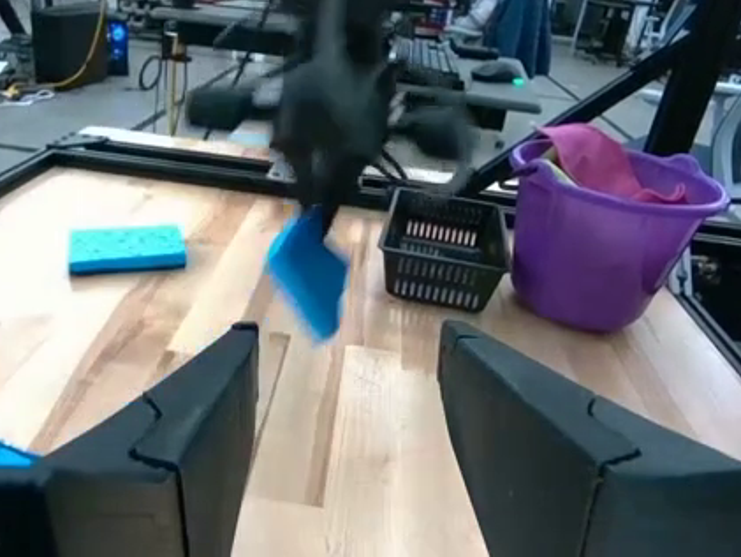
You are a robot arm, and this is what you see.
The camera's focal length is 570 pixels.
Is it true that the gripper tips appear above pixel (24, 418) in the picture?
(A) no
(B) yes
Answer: B
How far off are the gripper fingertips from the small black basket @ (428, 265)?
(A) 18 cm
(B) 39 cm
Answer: B
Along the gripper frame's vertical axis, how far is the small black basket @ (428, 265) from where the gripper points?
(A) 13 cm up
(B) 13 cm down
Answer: B
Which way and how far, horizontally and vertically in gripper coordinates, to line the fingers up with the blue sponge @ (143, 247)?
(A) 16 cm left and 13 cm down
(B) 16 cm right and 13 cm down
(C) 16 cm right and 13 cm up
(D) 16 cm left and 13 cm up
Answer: A
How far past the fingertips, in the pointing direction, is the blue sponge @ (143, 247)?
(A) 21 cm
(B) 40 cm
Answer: B
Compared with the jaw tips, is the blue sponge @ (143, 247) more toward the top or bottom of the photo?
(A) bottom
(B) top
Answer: B
